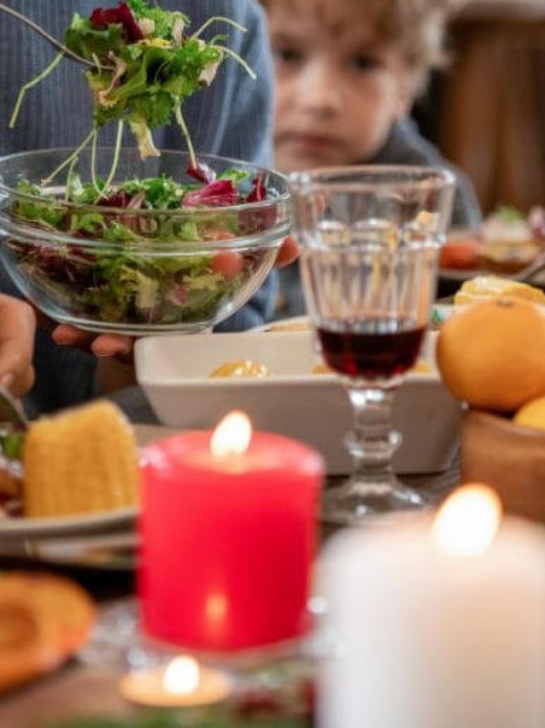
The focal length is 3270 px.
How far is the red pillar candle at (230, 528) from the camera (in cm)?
138.2
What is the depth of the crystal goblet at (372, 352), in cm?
153.5
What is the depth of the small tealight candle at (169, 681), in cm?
135.8
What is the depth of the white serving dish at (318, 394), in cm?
166.2
